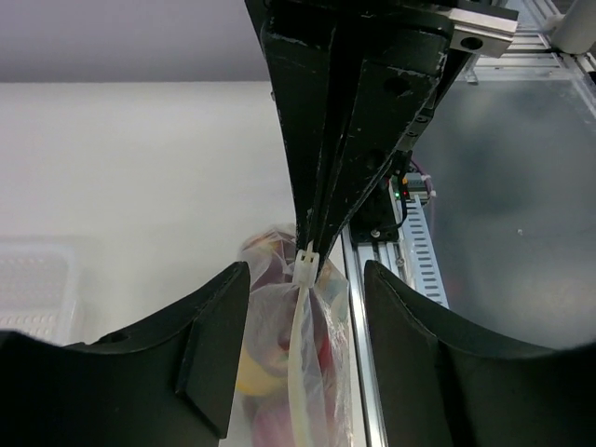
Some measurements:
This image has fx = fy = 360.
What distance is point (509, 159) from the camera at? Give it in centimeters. It's about 62.2 centimeters away.
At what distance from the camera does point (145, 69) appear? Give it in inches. 27.3 inches.
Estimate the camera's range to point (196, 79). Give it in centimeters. It's 71.8 centimeters away.
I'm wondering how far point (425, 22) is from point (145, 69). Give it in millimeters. 724 millimeters or so.
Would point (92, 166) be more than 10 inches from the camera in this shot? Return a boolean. true
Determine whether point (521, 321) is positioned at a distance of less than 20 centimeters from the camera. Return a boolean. false
